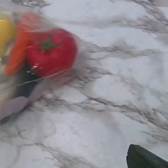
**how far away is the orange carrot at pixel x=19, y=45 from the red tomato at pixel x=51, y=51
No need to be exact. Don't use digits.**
forty-eight millimetres

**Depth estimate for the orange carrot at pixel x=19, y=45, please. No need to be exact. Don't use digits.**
four hundred twelve millimetres

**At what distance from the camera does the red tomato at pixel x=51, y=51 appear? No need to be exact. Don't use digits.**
four hundred eleven millimetres

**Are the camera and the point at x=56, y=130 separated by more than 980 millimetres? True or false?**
false

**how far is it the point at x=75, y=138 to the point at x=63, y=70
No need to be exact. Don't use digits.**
one hundred six millimetres

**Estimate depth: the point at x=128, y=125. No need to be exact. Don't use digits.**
four hundred five millimetres

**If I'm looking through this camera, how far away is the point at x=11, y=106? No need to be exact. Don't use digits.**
four hundred nine millimetres

